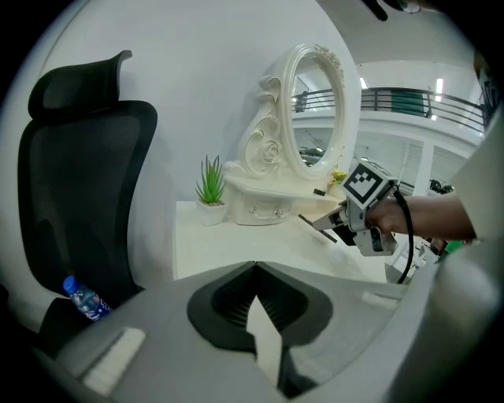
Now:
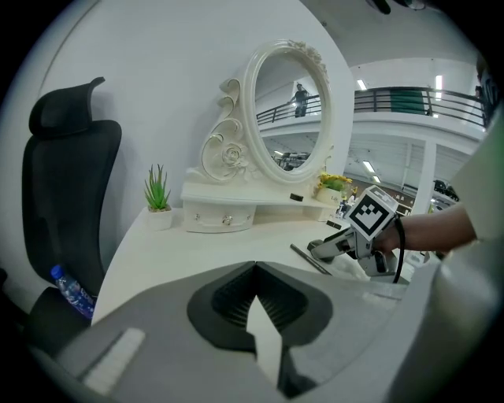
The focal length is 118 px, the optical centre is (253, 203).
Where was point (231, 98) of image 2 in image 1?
[273, 96]
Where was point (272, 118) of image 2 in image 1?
hidden
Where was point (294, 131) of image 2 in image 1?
[295, 126]
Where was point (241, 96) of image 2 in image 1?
[280, 95]
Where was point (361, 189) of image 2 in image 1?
hidden
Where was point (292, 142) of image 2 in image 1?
hidden
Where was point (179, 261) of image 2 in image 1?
[254, 254]
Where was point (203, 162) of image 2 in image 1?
[246, 156]
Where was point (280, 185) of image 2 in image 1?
[304, 181]
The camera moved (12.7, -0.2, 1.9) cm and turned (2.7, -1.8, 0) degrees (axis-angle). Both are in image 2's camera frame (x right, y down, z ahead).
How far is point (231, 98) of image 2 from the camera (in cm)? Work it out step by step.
Same point in image 1: (273, 96)
Lens distortion: too large to triangulate
Depth ≈ 26.9 cm
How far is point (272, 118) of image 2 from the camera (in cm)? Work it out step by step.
Same point in image 1: hidden, so can't triangulate
Depth ≈ 425.2 cm
